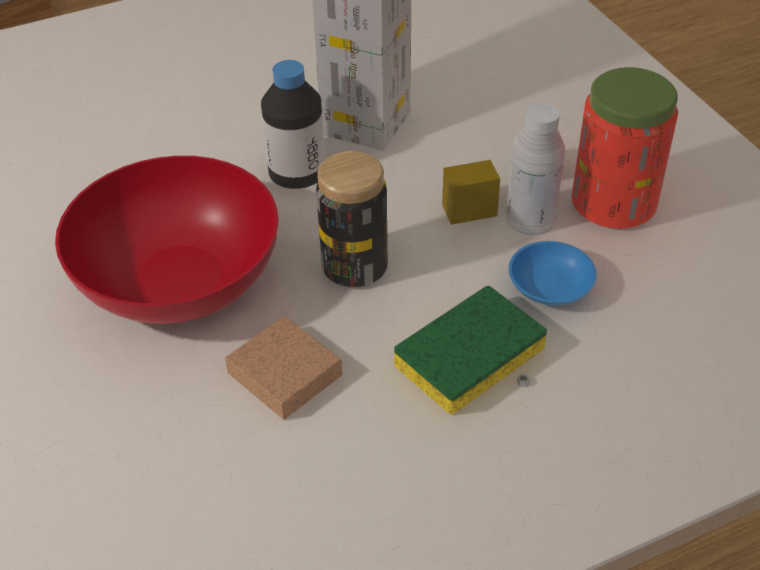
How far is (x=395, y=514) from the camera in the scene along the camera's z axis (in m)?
0.837

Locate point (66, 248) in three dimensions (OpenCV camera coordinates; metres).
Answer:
(-0.280, -0.033, 0.976)

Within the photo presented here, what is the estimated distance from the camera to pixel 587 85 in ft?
4.015

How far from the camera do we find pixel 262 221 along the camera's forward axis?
101.6 cm

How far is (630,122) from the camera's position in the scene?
965 mm

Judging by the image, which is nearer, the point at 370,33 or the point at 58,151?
the point at 370,33

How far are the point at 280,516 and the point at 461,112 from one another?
0.536 meters

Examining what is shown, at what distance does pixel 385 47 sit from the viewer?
3.490 feet

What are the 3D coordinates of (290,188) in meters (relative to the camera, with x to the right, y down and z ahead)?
(-0.091, -0.098, 1.107)

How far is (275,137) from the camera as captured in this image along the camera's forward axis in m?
1.065

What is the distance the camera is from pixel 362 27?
1049 millimetres

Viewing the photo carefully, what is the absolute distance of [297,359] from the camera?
0.918 m

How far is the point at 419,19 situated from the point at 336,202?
47.0 cm

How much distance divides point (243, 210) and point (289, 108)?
4.22 inches

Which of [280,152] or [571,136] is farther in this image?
[571,136]

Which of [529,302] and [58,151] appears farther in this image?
[58,151]

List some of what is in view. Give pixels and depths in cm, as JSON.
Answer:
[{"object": "block", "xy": [470, 191], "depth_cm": 104.2}, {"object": "bowl", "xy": [552, 272], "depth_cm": 101.2}]

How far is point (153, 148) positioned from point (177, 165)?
126 mm
